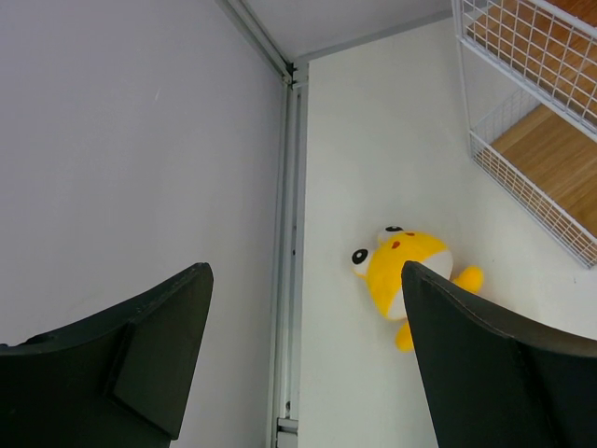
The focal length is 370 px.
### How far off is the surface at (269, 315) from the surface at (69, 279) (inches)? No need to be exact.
13 in.

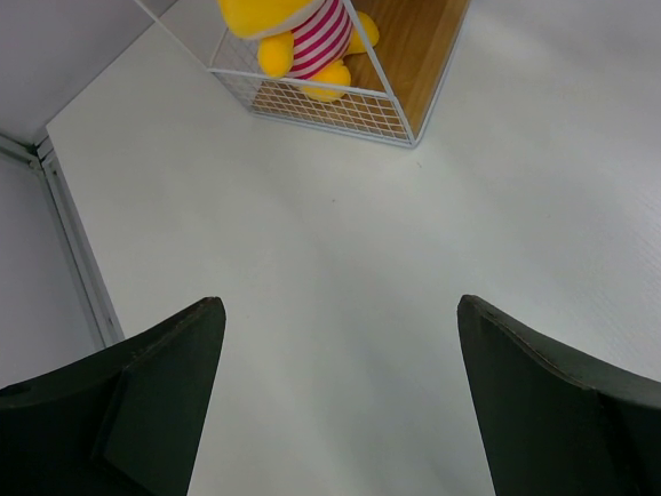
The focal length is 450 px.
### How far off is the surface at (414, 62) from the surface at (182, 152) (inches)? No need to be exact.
11 in.

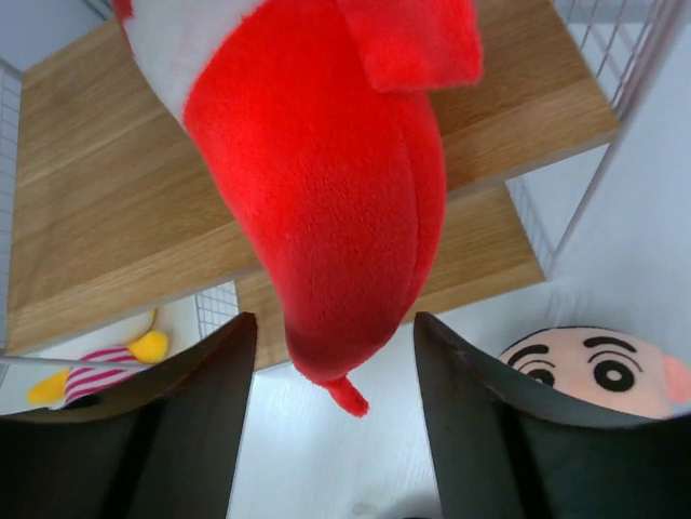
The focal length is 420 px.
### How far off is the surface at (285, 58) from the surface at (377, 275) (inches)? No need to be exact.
2 in.

